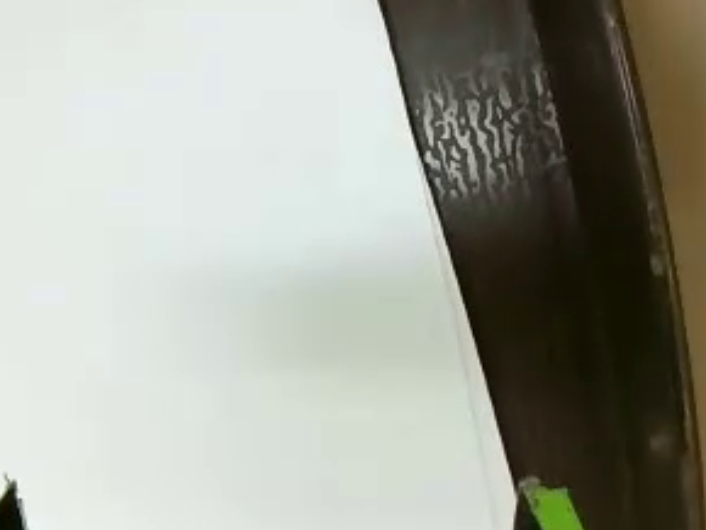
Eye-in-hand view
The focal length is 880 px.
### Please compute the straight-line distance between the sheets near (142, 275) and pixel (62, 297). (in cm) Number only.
2.8

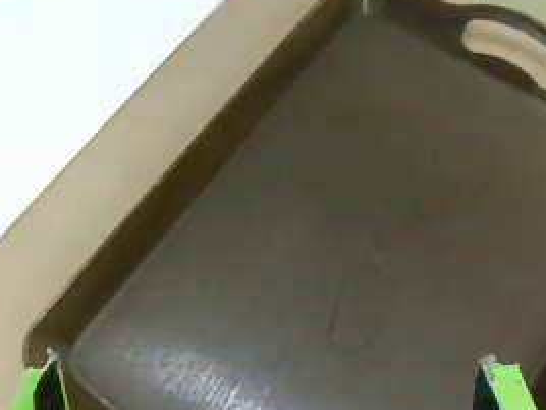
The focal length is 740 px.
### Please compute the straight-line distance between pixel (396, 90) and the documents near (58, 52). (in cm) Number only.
27.5

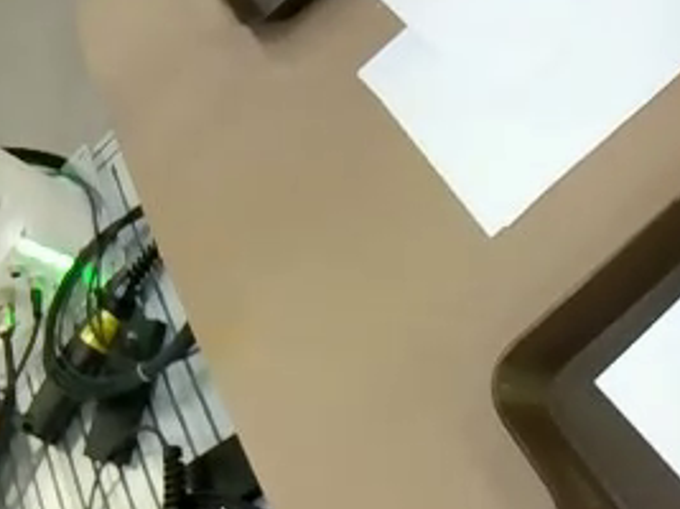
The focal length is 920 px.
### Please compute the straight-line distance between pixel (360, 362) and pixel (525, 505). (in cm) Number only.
15.4

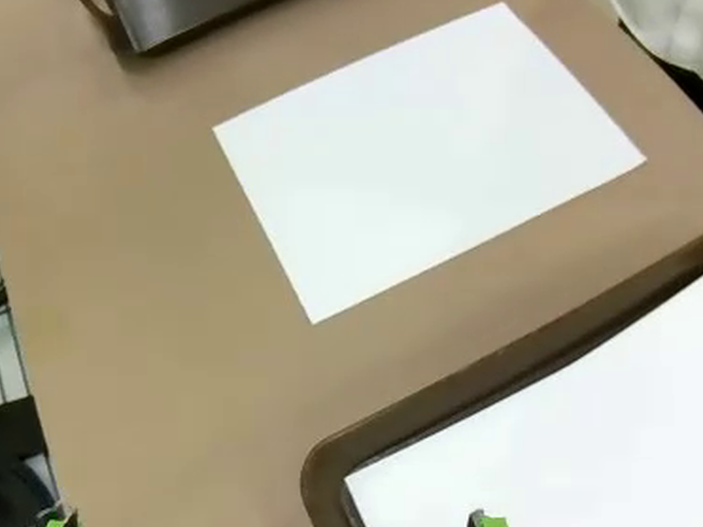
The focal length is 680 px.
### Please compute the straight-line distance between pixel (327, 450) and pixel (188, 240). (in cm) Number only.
20.9

